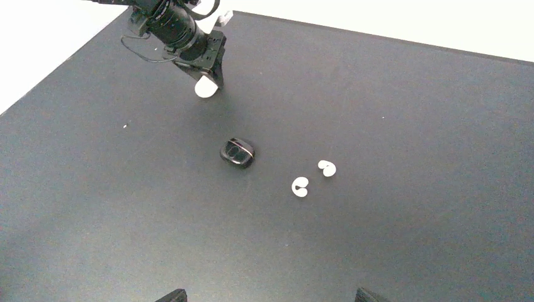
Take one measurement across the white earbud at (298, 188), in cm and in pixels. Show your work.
True size ≈ 3.0 cm
Edges: (298, 196), (300, 176)
Size in the image = √((300 − 298)² + (196 − 176)²) = 20 px
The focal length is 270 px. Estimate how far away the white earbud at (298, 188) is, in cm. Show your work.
Depth = focal length × true size / size in the image = 270 × 3.0 / 20 = 40.5 cm
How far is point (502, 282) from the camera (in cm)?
32.0
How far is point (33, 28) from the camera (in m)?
0.623
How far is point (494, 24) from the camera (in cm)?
50.0
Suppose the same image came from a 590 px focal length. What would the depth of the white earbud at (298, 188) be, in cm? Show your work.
Depth = focal length × true size / size in the image = 590 × 3.0 / 20 = 88.5 cm
